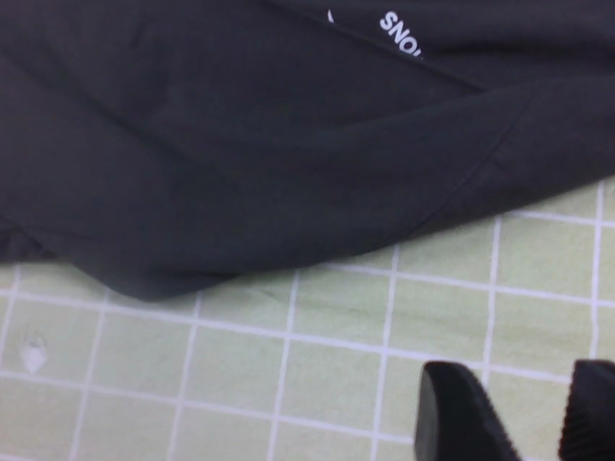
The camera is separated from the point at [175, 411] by 12.8in.
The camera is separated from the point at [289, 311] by 13.1in.
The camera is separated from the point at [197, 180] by 13.6in.
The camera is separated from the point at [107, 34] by 14.4in.
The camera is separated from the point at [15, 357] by 13.1in.
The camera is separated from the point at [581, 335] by 12.9in.
